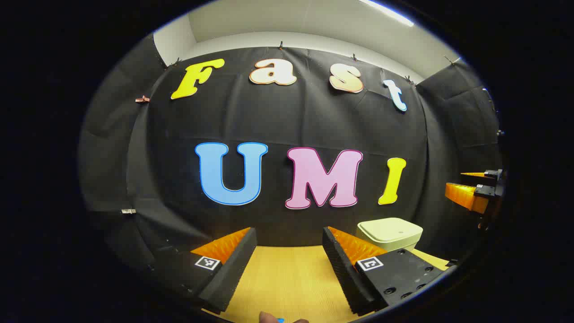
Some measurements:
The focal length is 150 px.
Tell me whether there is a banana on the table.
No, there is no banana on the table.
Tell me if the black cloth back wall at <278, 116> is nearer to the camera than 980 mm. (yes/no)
Yes
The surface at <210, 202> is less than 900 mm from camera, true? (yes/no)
Yes
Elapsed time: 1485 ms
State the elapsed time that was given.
The elapsed time is 1485 ms.
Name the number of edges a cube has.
A cube has 12 edges.
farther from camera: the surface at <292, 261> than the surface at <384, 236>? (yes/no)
Yes
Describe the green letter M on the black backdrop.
The letter M is actually pink, not green.
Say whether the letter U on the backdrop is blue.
Yes, the letter U is blue.
